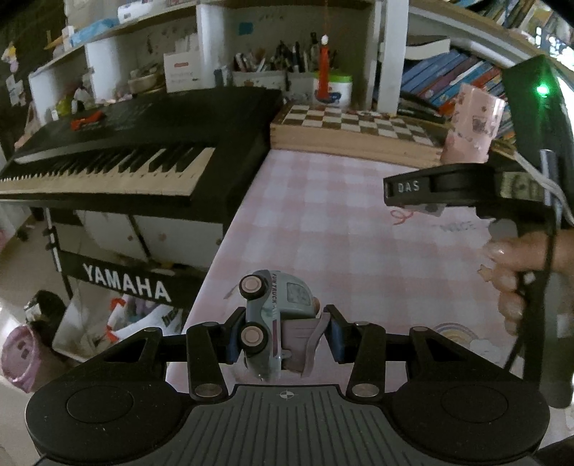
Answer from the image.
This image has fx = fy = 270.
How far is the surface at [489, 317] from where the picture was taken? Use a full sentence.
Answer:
From the lens, the surface at [489, 317] is about 8 inches away.
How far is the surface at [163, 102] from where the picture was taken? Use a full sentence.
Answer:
From the lens, the surface at [163, 102] is about 19 inches away.
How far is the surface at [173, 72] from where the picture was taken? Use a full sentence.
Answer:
From the lens, the surface at [173, 72] is about 22 inches away.
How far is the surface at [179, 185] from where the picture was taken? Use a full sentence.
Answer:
From the lens, the surface at [179, 185] is about 13 inches away.
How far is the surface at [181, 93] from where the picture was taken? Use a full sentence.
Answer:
From the lens, the surface at [181, 93] is about 20 inches away.
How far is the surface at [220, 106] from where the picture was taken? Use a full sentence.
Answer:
From the lens, the surface at [220, 106] is about 18 inches away.
